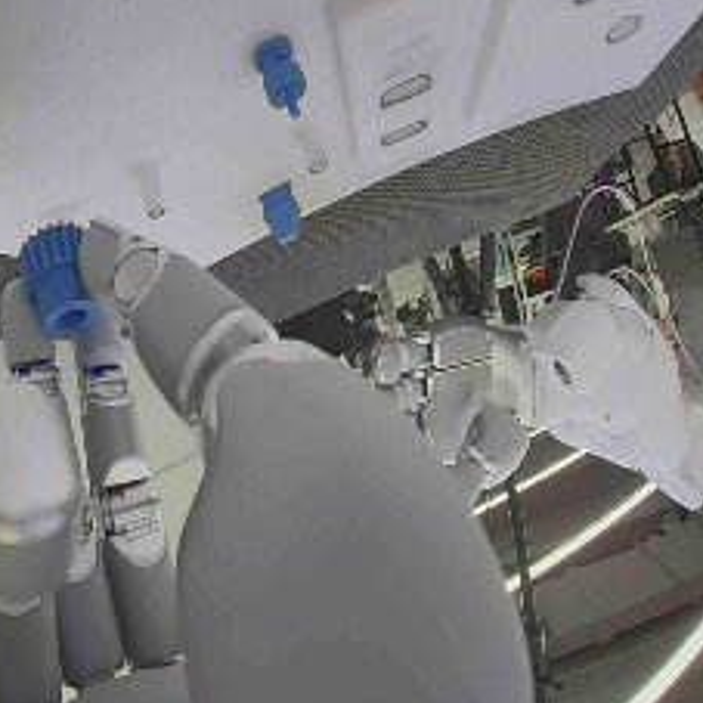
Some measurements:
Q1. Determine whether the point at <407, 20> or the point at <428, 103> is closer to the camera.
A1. the point at <407, 20>

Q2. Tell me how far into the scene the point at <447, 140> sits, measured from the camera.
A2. 10.8 inches

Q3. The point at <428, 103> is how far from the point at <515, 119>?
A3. 4.2 inches

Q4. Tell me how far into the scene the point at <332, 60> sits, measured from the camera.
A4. 6.2 inches

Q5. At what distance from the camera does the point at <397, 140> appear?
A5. 9.1 inches

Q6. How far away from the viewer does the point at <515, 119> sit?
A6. 10.9 inches

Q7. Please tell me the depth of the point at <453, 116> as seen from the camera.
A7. 9.4 inches

